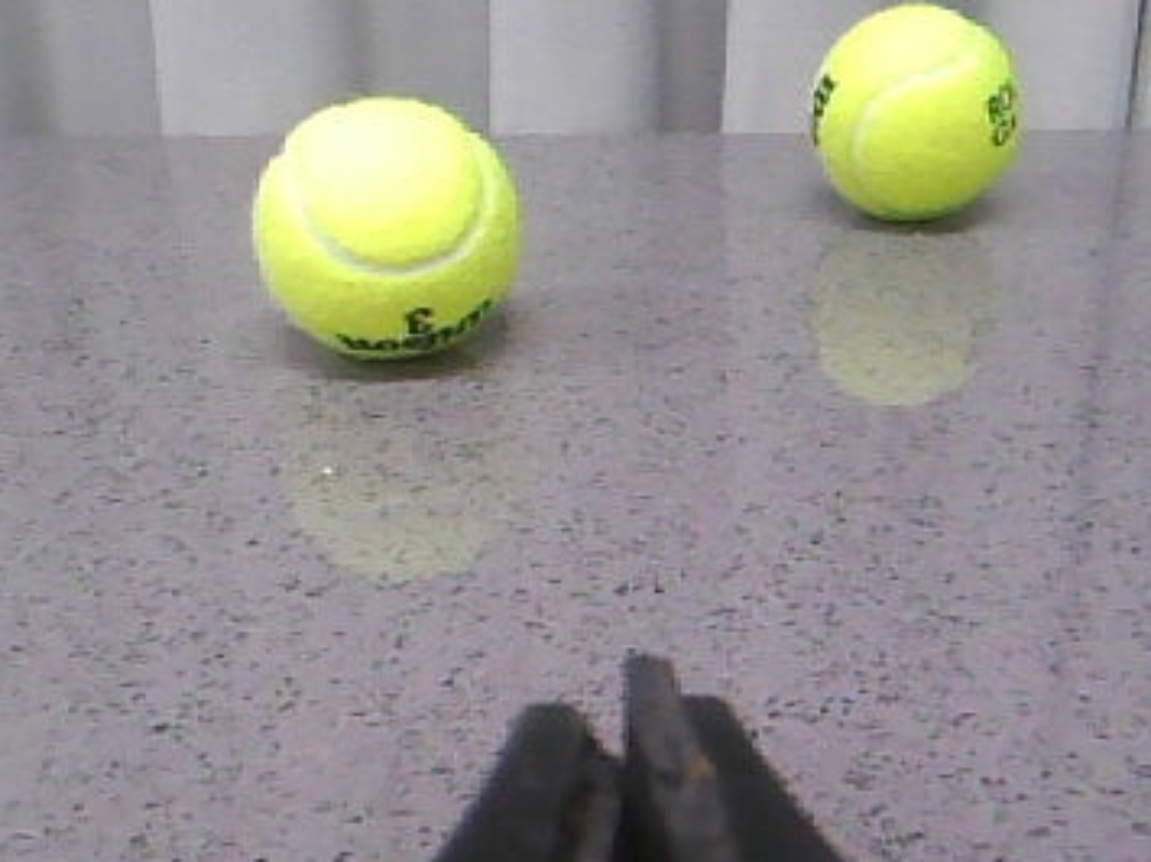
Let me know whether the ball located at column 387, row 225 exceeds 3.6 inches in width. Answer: No.
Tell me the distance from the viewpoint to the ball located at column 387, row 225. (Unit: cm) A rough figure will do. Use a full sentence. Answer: In this image, the depth of the ball located at column 387, row 225 is roughly 38 centimeters.
